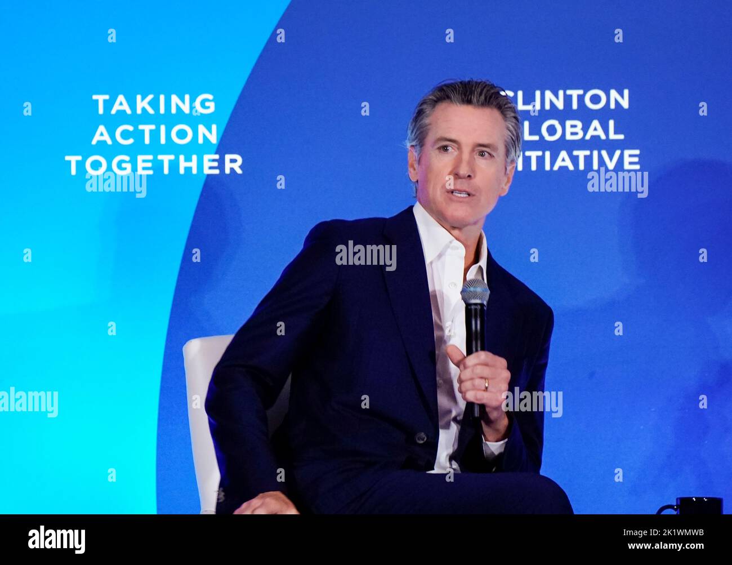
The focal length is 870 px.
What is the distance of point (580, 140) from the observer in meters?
3.48

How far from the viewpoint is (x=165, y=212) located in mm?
3543

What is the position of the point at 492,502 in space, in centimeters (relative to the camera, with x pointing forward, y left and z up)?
(288, -42, -73)

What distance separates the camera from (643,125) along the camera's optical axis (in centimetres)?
345

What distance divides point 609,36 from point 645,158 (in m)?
0.51

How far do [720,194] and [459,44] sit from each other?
119 centimetres

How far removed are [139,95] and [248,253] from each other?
0.79 m

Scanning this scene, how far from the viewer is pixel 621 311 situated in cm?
340

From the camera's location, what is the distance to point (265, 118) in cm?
353

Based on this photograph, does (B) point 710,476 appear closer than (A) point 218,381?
No

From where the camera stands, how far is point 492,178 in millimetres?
3309

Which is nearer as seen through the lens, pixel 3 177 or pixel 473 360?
pixel 473 360

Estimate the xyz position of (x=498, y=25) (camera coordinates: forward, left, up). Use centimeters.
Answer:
(350, -53, 104)

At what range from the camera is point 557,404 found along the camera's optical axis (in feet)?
11.2

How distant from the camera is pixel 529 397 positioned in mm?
3211

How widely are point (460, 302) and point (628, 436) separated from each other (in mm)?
875

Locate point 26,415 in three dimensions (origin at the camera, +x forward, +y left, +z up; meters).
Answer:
(3.51, 1.38, -0.54)

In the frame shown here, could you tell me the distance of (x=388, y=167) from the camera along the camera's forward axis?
3.51 meters

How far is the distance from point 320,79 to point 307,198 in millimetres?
492

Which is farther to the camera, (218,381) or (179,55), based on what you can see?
(179,55)

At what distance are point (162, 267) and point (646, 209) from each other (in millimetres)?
1951
